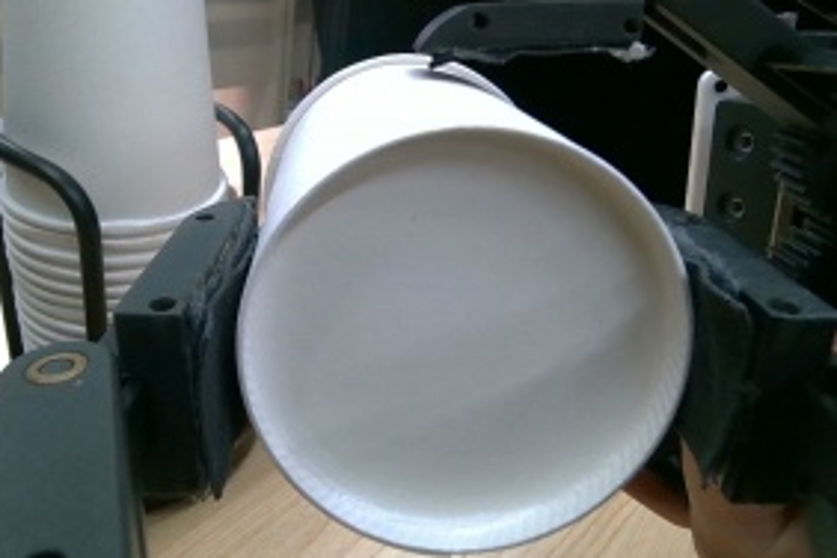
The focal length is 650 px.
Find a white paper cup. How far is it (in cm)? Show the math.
Location: (464, 319)
Edge pixels: (321, 507), (566, 143)
Apparent size = √((566 − 321)² + (507 − 143)²) = 439 px
Actual size ≈ 5.5 cm
Depth = focal length × actual size / apparent size = 650 × 5.5 / 439 = 8.1 cm
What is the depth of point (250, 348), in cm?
8.2
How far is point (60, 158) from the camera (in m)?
0.189
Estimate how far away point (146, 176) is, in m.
0.198
